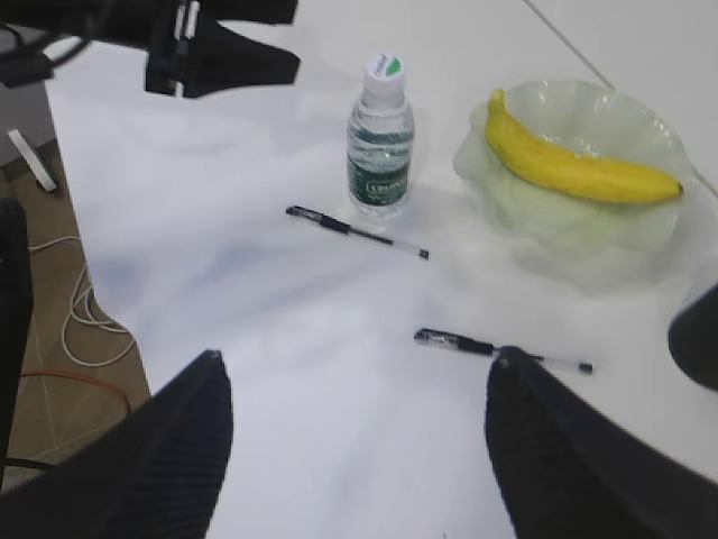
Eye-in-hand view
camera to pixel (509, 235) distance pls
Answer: Around 54.9 cm.
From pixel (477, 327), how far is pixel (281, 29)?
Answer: Around 47.3 cm.
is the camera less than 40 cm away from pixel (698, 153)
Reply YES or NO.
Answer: NO.
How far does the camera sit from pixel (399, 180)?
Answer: Around 51.3 cm.
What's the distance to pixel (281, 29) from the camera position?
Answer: Around 72.6 cm.
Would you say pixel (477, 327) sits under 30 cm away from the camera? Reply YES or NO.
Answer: NO.
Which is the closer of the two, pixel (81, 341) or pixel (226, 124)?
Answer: Pixel (226, 124).
